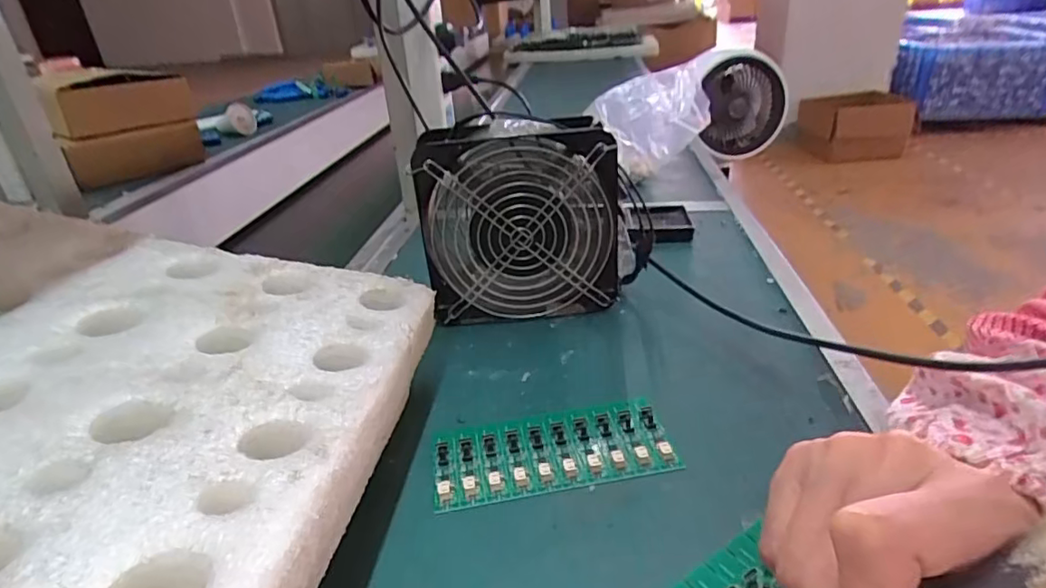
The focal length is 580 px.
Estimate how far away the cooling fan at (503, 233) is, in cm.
46.3
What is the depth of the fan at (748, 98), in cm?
139.1
